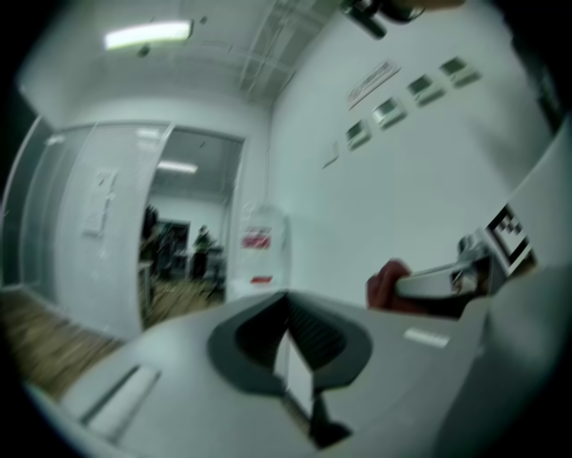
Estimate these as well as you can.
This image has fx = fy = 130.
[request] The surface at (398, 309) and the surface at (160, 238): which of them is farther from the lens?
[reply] surface at (160, 238)
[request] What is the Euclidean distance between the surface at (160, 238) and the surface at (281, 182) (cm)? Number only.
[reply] 382.1
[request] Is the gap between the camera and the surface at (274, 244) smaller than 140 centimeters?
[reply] Yes.
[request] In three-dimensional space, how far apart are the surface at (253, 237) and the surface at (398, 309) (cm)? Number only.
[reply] 64.7
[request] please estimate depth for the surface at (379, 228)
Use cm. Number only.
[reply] 33.8
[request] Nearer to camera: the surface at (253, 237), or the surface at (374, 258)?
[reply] surface at (374, 258)
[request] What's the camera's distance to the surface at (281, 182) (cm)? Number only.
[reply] 99.7
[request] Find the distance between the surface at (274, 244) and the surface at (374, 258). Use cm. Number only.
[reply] 49.4
